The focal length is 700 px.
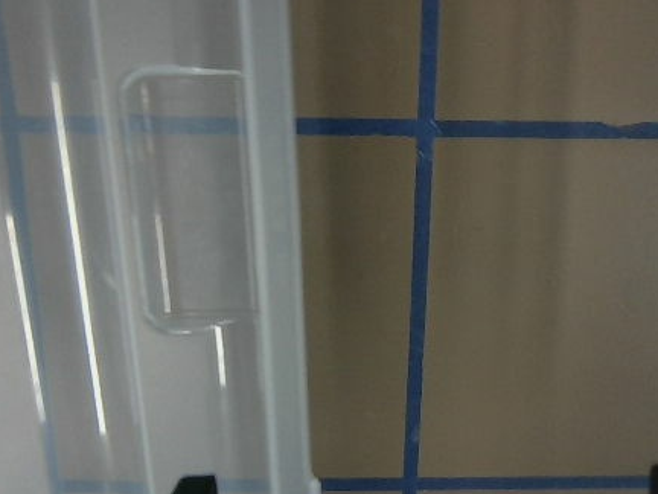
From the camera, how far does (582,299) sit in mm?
433

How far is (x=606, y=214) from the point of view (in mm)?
416

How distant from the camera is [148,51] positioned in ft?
1.31

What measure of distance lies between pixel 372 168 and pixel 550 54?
0.12 m

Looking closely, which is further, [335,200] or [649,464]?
[649,464]

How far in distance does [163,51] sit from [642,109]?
27.6 centimetres

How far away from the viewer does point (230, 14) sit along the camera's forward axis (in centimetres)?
39.1

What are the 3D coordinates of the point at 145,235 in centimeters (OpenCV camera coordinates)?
(-10.9, -0.7, 43.2)

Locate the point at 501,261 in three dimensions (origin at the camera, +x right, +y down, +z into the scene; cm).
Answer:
(10.6, 0.9, 42.8)

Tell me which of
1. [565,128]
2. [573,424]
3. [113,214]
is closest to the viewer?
[565,128]

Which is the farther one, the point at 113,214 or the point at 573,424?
the point at 573,424

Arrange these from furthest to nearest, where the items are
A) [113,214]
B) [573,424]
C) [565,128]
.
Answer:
1. [573,424]
2. [113,214]
3. [565,128]

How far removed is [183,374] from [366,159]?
181 mm

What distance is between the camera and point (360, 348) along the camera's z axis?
1.474ft

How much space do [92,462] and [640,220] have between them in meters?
0.39

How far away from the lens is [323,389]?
459mm

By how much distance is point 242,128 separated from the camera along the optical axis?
16.13 inches

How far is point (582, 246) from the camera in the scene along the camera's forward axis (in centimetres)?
42.2

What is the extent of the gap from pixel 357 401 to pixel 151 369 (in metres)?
0.13

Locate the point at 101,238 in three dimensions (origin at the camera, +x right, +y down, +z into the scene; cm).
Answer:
(-13.6, -0.5, 43.3)

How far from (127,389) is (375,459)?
168 millimetres

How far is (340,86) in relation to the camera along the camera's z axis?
400 millimetres
